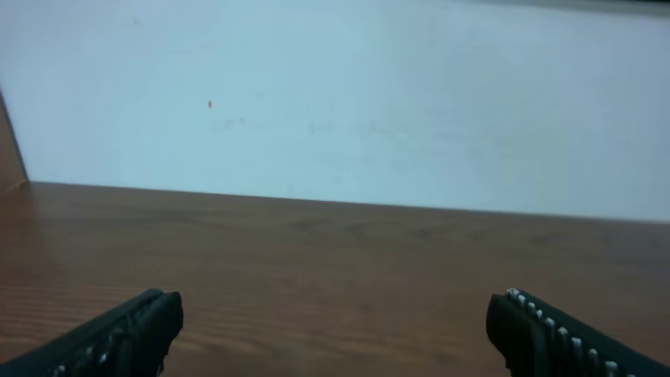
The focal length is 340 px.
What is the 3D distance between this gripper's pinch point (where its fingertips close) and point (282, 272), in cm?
36.1

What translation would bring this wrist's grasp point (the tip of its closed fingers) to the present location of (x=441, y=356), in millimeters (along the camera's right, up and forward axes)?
(104, -133, 242)

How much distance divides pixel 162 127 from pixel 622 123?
0.805m

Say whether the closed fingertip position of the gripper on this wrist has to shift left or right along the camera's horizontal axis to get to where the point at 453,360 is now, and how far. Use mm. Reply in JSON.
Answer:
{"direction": "right", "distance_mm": 115}

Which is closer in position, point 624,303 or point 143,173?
point 624,303

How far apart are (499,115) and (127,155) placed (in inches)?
26.22

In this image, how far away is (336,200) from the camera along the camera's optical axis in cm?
64.6

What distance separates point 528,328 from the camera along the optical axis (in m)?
0.082

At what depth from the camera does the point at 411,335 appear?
0.359 m

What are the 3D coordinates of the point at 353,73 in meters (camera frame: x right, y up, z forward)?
(0.025, 0.189, 0.558)

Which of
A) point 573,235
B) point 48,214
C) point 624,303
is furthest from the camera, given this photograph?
point 573,235

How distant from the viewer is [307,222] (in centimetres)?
56.6

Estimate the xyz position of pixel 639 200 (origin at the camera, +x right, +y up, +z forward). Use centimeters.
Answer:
(58.1, -2.2, 64.9)

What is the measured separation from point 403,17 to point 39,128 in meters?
0.653

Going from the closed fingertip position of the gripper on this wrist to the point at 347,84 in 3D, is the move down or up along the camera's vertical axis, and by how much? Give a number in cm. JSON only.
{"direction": "up", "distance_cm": 20.7}

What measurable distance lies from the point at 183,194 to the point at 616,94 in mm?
779

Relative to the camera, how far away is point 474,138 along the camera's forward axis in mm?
600

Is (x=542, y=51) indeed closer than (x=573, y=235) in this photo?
Yes

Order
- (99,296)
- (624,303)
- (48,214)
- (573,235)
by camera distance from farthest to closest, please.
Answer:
(573,235), (48,214), (624,303), (99,296)

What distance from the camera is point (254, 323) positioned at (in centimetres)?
35.9

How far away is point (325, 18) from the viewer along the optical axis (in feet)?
1.725

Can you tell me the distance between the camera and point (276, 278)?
0.429m

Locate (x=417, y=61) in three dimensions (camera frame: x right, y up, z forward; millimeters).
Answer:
(129, 207, 550)

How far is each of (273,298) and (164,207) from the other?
0.300m

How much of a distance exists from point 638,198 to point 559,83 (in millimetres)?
296

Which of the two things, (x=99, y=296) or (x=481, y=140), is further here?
(x=481, y=140)

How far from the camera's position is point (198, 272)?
42.6 cm
